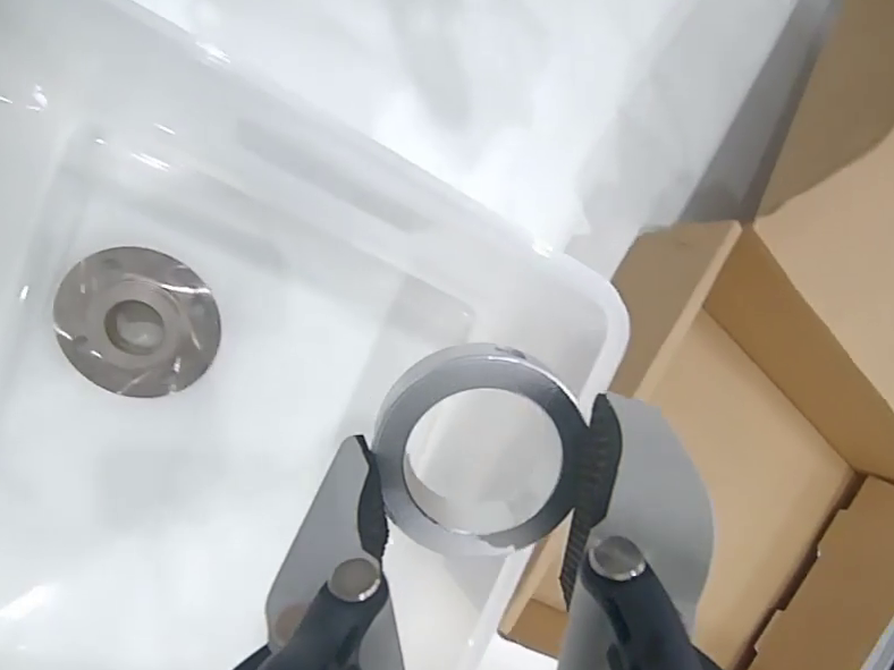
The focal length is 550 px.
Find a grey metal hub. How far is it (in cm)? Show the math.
Position in the image: (135, 319)
Opposite edges: (137, 247), (137, 396)
Apparent size = 396 − 247 = 149 px
True size ≈ 5.6 cm
Depth = focal length × true size ÷ apparent size = 550 × 5.6 ÷ 149 = 20.7 cm
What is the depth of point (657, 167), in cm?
28.2
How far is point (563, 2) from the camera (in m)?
0.24
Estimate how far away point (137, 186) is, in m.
0.19
